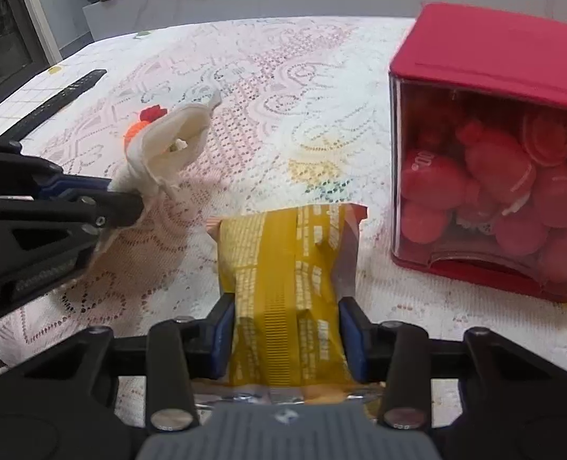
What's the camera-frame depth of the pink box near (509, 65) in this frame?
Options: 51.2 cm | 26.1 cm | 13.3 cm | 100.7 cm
13.3 cm
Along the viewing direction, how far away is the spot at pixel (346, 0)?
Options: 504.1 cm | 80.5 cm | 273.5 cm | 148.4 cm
148.4 cm
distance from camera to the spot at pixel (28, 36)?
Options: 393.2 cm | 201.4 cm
201.4 cm
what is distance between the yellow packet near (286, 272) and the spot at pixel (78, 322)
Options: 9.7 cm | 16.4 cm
16.4 cm
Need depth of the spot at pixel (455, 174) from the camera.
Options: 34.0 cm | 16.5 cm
16.5 cm
